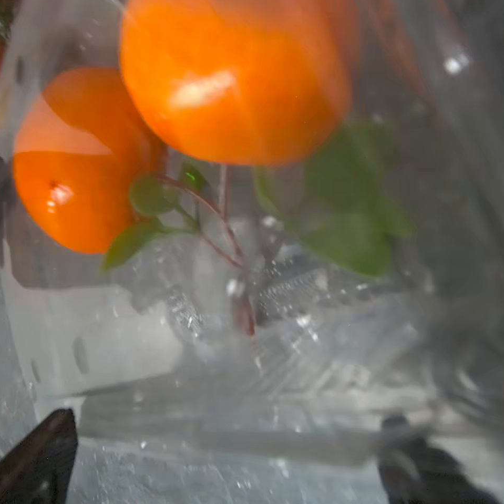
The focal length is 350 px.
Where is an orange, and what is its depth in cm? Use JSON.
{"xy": [87, 145], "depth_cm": 11.9}
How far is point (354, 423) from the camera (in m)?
0.124
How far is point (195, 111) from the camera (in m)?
0.090
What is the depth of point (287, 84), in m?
0.087
